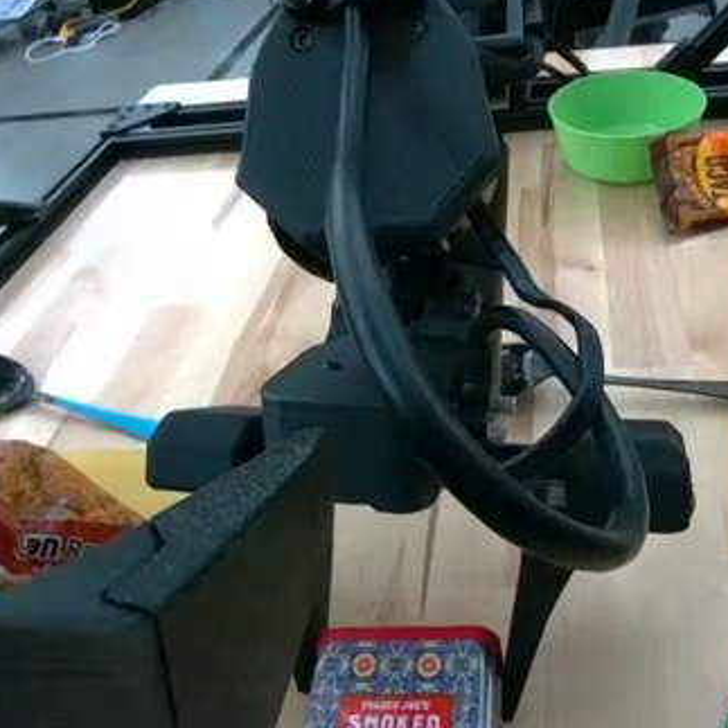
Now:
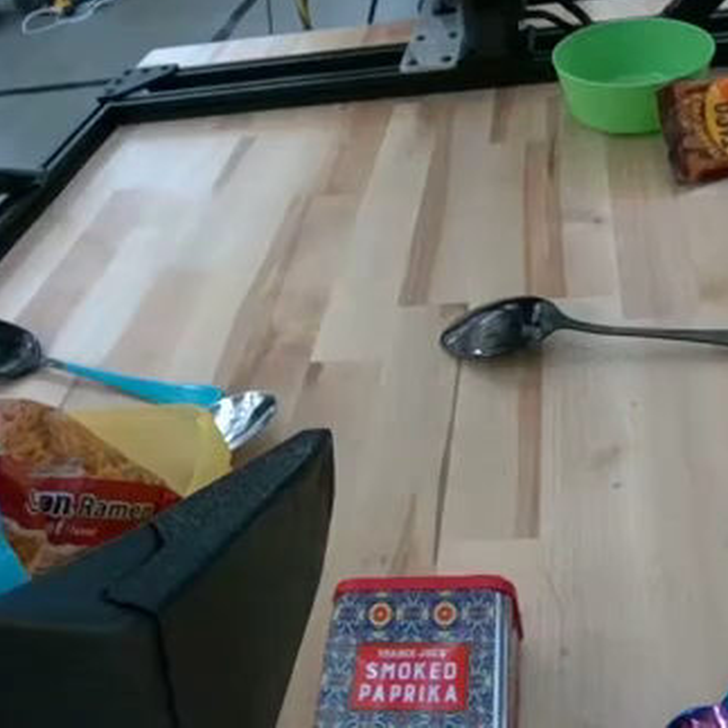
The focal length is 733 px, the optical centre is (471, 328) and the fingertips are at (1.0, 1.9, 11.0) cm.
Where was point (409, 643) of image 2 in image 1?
[392, 695]
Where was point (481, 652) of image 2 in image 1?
[464, 705]
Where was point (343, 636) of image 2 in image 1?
[327, 687]
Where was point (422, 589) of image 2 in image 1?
[407, 640]
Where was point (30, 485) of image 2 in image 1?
[19, 529]
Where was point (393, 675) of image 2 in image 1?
[376, 726]
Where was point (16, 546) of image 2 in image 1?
[2, 590]
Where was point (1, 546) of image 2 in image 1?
out of view
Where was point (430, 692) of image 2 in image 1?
out of view
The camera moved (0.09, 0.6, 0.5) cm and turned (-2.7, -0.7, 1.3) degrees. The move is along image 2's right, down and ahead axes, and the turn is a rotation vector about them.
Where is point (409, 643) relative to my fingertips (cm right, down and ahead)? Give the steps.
In image 1: (392, 695)
Lens distortion: small, but the point shifts too little to triangulate reliably
Estimated depth: about 23.7 cm
Right of the camera = (x - centre x) * depth / focal length = (409 - 471) * 23.7 / 733 = -2.0 cm
Down from the camera = (y - centre y) * depth / focal length = (643 - 328) * 23.7 / 733 = 10.2 cm
Offset = (right, down, depth) - fingertips = (-2.0, 10.2, 23.7) - (1.0, 1.9, 11.0) = (-3.0, 8.3, 12.7) cm
Is that point where the fingertips would close? no
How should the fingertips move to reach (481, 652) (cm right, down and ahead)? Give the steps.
In image 1: (464, 705)
Lens distortion: small, but the point shifts too little to triangulate reliably
Estimated depth: about 23.2 cm
Right of the camera = (x - centre x) * depth / focal length = (481 - 471) * 23.2 / 733 = 0.3 cm
Down from the camera = (y - centre y) * depth / focal length = (652 - 328) * 23.2 / 733 = 10.3 cm
Offset = (right, down, depth) - fingertips = (0.3, 10.3, 23.2) - (1.0, 1.9, 11.0) = (-0.7, 8.4, 12.2) cm
Is that point where the fingertips would close? no
